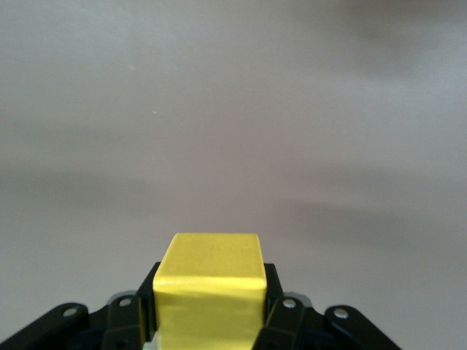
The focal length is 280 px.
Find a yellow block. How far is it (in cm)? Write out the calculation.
Location: (209, 284)
Edge pixels: (154, 291), (265, 291)
Size in the image = 265 - 154 = 111 px
Physical size ~ 5.1 cm
Distance from the camera = focal length * physical size / size in the image = 280 * 5.1 / 111 = 12.9 cm
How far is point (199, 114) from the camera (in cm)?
41.4
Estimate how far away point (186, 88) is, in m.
0.405
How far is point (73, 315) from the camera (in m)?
0.105
